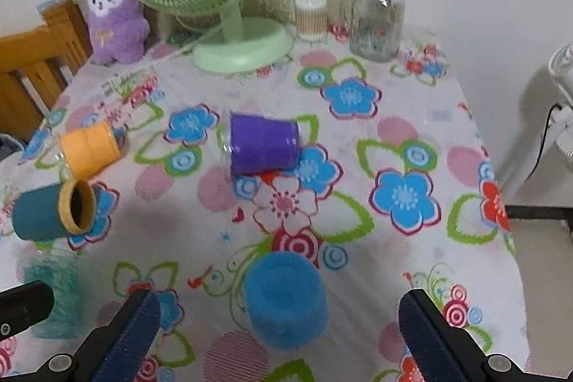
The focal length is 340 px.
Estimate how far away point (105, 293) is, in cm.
31.4
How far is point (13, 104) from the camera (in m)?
0.739
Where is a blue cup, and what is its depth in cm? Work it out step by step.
Position in the image: (285, 301)
Edge pixels: (247, 312), (323, 286)
Size in the image = √((323 − 247)² + (312 − 286)²) = 80 px
True size ≈ 5.5 cm
Depth = focal length × true size / size in the image = 340 × 5.5 / 80 = 23.4 cm
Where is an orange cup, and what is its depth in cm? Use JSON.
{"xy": [88, 148], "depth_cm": 37.0}
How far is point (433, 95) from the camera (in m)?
0.441
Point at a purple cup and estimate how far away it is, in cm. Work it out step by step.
Position in the image: (261, 151)
Edge pixels: (229, 145), (300, 145)
Size in the image = 300 − 229 = 71 px
True size ≈ 7.3 cm
Depth = focal length × true size / size in the image = 340 × 7.3 / 71 = 35.0 cm
